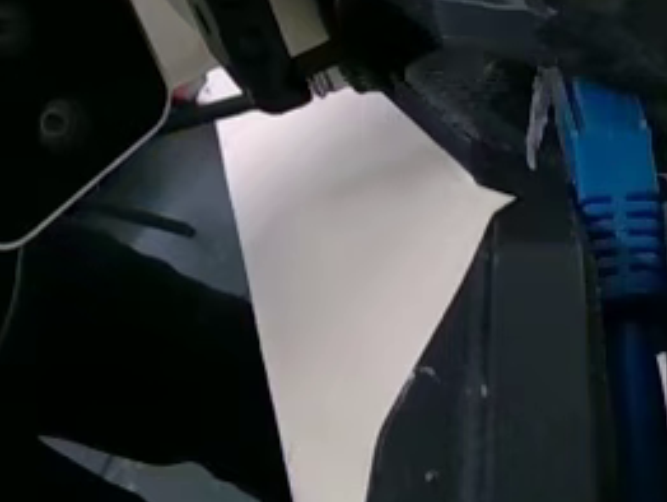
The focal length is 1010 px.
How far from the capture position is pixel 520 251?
0.247 ft

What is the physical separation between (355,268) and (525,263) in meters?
0.214

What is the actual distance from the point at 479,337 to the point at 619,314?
1.9cm

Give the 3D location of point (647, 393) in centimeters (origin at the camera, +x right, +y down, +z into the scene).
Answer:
(2.5, 1.1, 7.8)

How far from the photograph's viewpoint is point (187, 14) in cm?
18.8

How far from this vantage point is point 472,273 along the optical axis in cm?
7.5

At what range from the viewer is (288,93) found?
0.536ft

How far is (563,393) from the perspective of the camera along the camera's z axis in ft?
0.213

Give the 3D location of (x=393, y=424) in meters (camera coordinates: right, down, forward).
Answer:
(0.004, 0.011, 0.069)

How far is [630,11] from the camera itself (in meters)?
0.097

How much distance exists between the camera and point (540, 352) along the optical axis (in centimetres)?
6.8

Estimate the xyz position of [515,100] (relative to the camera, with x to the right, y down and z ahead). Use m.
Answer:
(0.024, -0.020, 0.129)

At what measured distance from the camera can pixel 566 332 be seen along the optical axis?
0.069 metres

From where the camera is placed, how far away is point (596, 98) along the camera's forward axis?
0.100m
